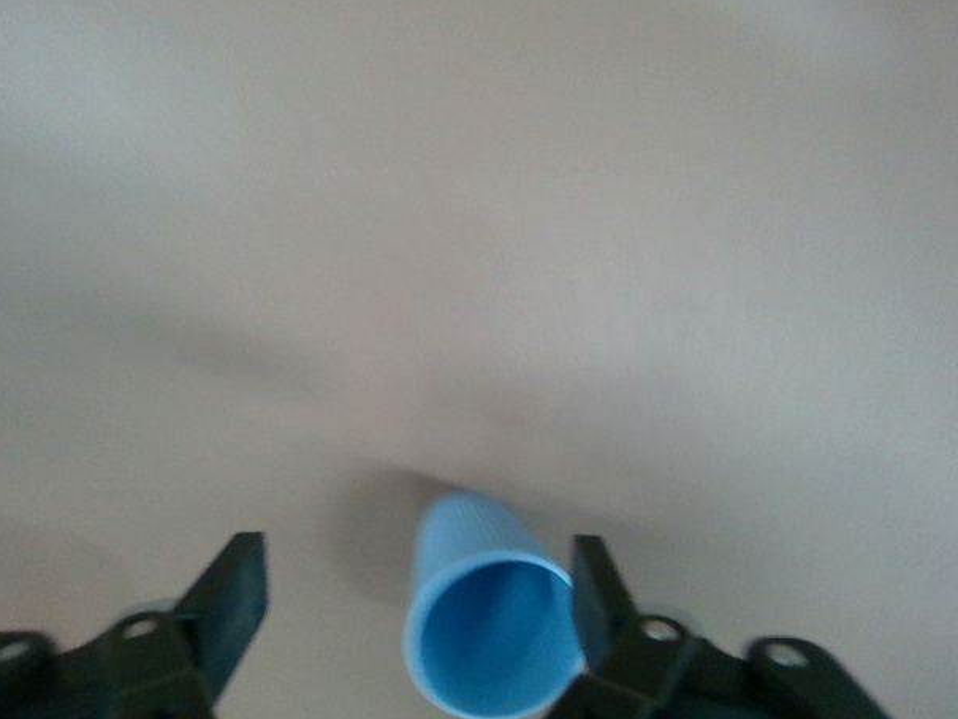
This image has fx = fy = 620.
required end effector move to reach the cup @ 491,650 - right: 0.028 metres / down: 0.103 metres / forward: 0.135 metres
